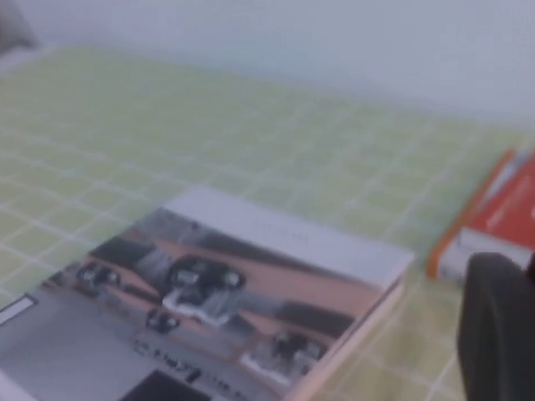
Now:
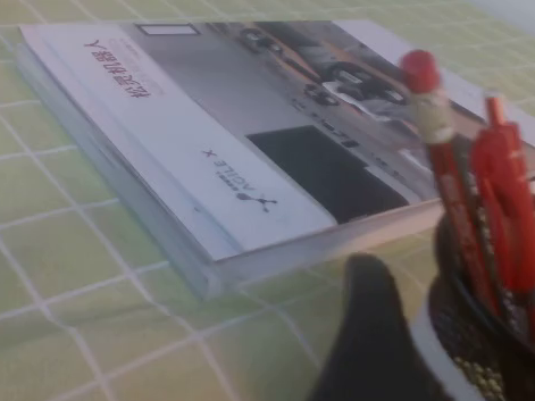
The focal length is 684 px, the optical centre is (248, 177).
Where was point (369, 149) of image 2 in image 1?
[211, 373]
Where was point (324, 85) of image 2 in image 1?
[164, 303]
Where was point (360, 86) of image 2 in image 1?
[198, 284]
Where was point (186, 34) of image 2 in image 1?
[24, 310]
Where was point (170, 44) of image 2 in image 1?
[10, 333]
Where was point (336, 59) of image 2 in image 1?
[172, 258]
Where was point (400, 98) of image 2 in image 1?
[236, 279]
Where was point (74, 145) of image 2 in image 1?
out of view
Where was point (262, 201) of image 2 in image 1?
out of view
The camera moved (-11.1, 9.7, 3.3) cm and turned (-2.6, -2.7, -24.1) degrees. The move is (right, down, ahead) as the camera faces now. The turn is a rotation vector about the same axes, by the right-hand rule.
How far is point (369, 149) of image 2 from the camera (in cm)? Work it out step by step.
Match in image 1: (211, 373)
Lens distortion: small
Without the rotation = (211, 373) rotated by (2.6, 2.7, 24.1) degrees = (173, 315)
Disparity in x = 173 - 369 = -196 px
Pixels from centre = 173 - 248 = -75 px
Depth = (focal length * move right - pixels from centre * move ahead) / disparity = (684 * (-11.1) - (-75) * 3.3) / (-196) = (-7592.4 - (-247.5)) / (-196) = -7344.9 / (-196) = 37.5 cm
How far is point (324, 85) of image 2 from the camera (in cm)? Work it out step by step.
Match in image 1: (164, 303)
Lens distortion: small
Without the rotation = (164, 303) rotated by (2.6, 2.7, 24.1) degrees = (159, 233)
Disparity in x = 159 - 324 = -165 px
Pixels from centre = 159 - 248 = -89 px
Depth = (focal length * move right - pixels from centre * move ahead) / disparity = (684 * (-11.1) - (-89) * 3.3) / (-165) = (-7592.4 - (-293.7)) / (-165) = -7298.7 / (-165) = 44.2 cm
